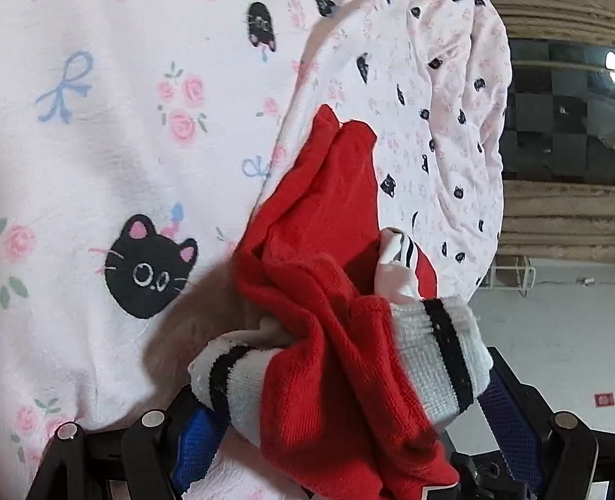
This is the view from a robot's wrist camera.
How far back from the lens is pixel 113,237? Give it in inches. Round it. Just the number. 3
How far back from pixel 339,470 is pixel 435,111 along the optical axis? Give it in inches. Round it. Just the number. 20
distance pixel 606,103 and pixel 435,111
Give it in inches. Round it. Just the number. 69
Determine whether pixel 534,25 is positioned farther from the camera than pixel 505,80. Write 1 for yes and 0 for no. 1
